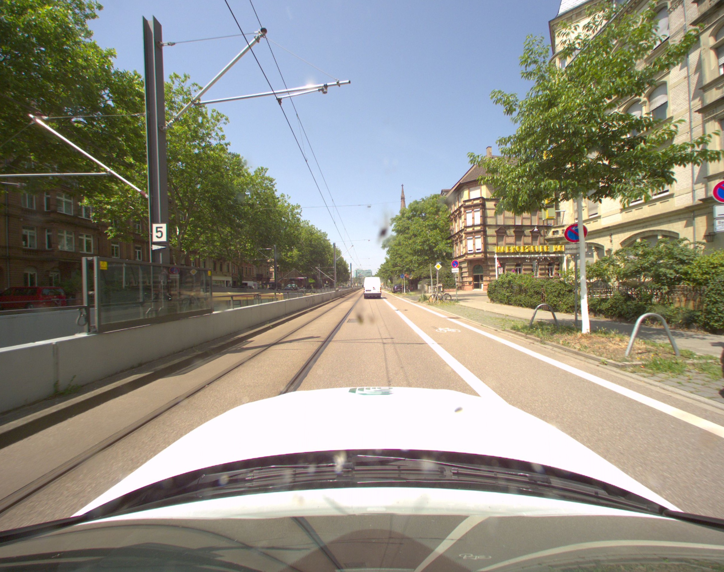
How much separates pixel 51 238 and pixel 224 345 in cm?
3631

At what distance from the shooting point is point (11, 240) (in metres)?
24.3

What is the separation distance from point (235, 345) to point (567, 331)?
28.9 ft

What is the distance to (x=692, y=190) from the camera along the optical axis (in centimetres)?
1194

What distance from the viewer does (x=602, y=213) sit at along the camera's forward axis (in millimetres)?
16536

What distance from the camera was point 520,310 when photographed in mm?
13507

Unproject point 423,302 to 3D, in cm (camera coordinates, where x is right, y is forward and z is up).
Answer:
(458, 2209, -145)

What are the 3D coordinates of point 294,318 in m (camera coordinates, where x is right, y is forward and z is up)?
(-3.55, 13.20, -1.63)

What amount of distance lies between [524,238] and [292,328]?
39.2 meters

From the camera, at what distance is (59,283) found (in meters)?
24.7

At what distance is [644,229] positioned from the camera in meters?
14.1

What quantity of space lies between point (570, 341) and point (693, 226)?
11.8m

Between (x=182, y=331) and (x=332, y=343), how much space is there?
11.4 feet

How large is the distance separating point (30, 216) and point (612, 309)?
44476mm

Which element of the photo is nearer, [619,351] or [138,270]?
[619,351]

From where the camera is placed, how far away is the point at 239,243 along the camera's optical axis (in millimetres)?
41642

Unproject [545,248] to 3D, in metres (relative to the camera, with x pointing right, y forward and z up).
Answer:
(12.40, 18.85, 2.49)

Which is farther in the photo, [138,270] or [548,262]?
[548,262]

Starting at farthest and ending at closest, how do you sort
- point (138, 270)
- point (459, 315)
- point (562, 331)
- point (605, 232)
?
point (138, 270)
point (605, 232)
point (459, 315)
point (562, 331)

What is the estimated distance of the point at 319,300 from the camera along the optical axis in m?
22.9

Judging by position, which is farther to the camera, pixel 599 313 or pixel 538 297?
pixel 538 297

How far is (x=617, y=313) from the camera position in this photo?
9.38m

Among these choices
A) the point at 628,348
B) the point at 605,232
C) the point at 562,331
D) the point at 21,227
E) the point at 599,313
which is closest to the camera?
the point at 628,348
